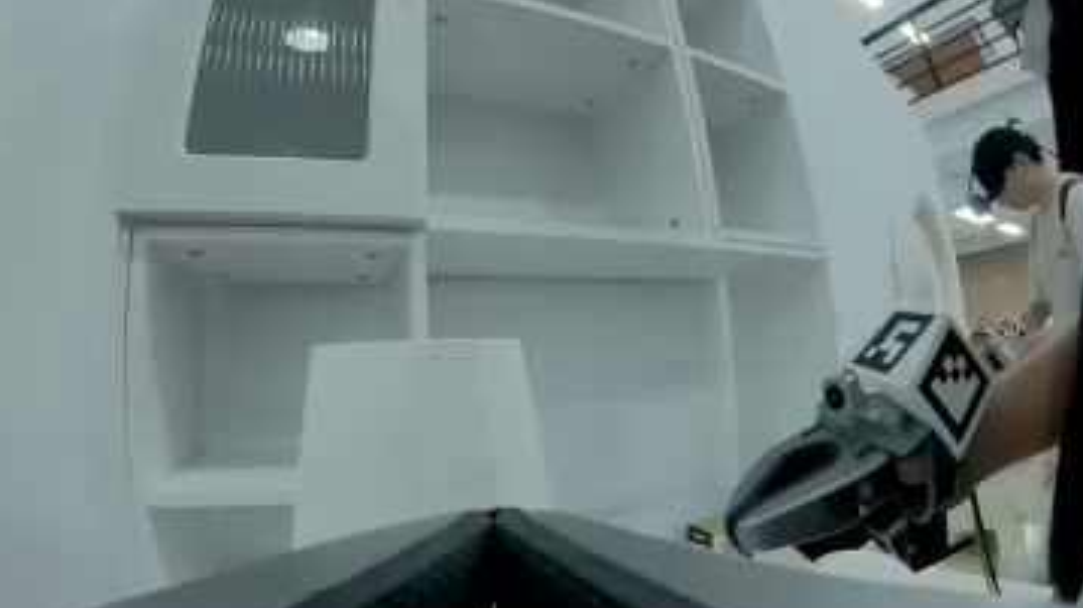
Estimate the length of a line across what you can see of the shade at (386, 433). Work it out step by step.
Physical span ≈ 11.7 cm
Edges: (299, 448), (532, 409)
Apparent span = √((532 − 299)² + (448 − 409)²) = 236 px
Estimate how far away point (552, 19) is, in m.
0.549
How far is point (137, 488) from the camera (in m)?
0.331
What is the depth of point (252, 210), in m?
0.379
